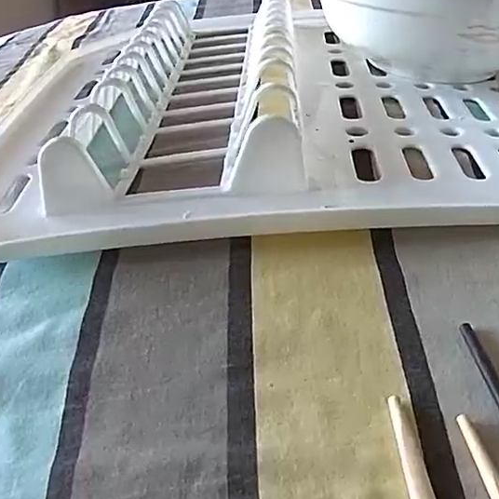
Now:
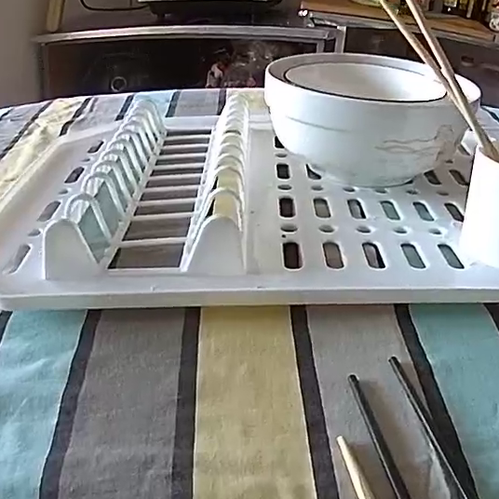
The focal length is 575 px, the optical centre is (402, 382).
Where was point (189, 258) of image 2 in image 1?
[232, 173]
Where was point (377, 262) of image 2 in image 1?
[474, 172]
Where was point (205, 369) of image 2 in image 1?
[263, 321]
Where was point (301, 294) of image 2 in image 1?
[381, 214]
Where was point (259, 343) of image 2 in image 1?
[334, 280]
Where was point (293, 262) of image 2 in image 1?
[367, 174]
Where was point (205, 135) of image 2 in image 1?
[241, 34]
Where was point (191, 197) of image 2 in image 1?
[229, 102]
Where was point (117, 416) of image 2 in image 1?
[145, 398]
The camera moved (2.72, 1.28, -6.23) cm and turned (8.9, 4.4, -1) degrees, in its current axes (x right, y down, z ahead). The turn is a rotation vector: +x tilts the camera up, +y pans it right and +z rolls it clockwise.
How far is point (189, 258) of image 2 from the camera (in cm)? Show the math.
Same point in image 1: (232, 173)
Lens distortion: too large to triangulate
Depth: about 26.5 cm
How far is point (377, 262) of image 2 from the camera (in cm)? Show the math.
Same point in image 1: (474, 172)
Lens distortion: too large to triangulate
Depth: about 31.1 cm
